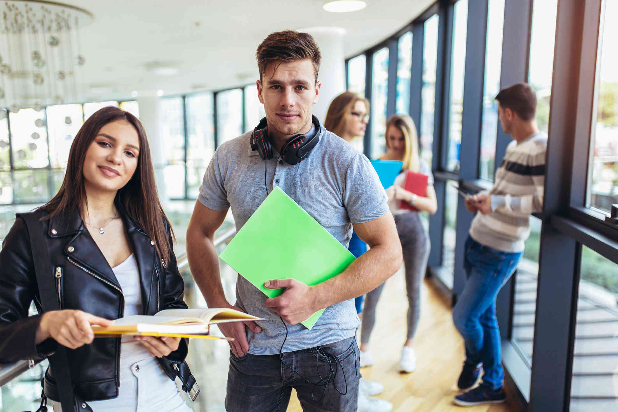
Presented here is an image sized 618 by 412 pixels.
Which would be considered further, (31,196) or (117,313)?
(31,196)

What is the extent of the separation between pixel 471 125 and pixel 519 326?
167 centimetres

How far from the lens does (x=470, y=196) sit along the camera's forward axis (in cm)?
259

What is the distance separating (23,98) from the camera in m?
6.45

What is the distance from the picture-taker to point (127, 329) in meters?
0.89

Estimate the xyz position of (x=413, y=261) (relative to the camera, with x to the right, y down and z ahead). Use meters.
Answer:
(0.66, 0.35, 3.02)

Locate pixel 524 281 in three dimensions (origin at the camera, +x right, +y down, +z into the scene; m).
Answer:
(1.38, 0.48, 3.07)

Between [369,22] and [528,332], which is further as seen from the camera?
[369,22]

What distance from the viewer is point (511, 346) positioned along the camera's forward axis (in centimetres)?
318

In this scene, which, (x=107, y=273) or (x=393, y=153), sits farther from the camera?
(x=393, y=153)

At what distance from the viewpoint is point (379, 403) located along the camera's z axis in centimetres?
261

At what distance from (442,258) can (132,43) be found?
511cm

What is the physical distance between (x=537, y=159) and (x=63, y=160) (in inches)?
284

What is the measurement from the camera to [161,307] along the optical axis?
4.24 ft

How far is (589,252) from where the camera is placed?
2.12m

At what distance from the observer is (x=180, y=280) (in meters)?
1.38

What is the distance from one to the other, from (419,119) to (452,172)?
1.19m

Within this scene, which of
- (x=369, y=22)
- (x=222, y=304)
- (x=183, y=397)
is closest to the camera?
(x=222, y=304)

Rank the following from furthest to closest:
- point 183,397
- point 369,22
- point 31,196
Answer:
point 31,196
point 369,22
point 183,397

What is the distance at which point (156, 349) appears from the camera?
45.8 inches

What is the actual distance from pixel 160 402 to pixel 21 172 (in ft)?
25.3

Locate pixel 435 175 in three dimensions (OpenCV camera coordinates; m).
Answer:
(1.29, -0.31, 4.88)

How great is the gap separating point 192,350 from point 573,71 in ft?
6.68
